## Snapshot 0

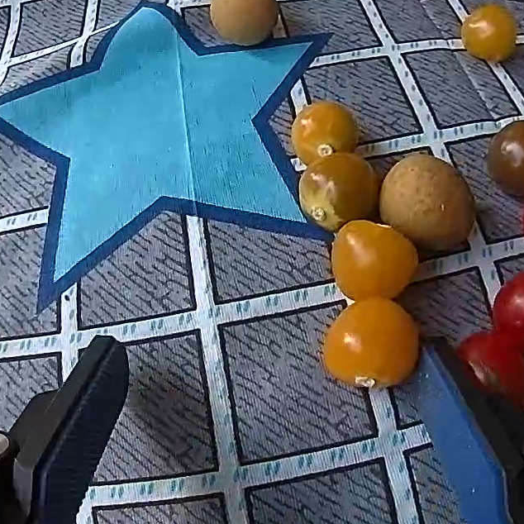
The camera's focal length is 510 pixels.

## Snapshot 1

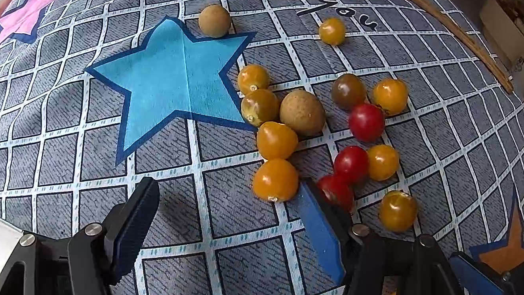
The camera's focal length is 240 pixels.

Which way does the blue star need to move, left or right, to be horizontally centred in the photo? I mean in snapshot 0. right
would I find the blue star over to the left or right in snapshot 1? left
